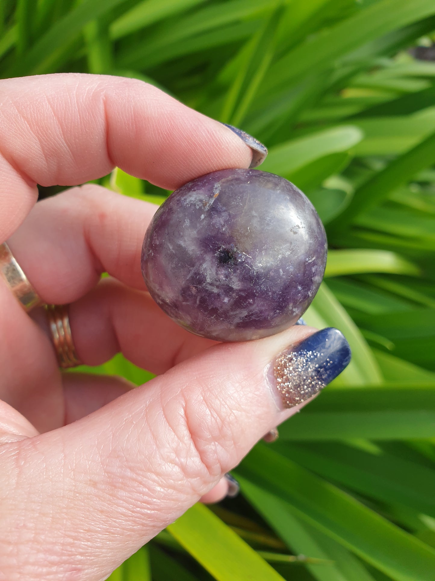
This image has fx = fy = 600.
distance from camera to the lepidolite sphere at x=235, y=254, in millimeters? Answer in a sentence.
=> The range from the camera to the lepidolite sphere at x=235, y=254 is 106 millimeters.
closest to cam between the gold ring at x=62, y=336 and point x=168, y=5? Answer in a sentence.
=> From the camera's viewpoint, the closer of the gold ring at x=62, y=336 and point x=168, y=5 is the gold ring at x=62, y=336.
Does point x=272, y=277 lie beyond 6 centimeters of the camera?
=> Yes.
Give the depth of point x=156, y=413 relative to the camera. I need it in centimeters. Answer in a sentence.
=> Relative to the camera, point x=156, y=413 sits at a depth of 10.7 centimeters.
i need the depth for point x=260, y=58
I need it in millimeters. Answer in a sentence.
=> The estimated depth of point x=260, y=58 from the camera is 172 millimeters.
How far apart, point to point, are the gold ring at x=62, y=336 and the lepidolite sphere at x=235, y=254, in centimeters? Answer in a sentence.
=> From the gold ring at x=62, y=336 to the lepidolite sphere at x=235, y=254 it is 6.1 centimeters.
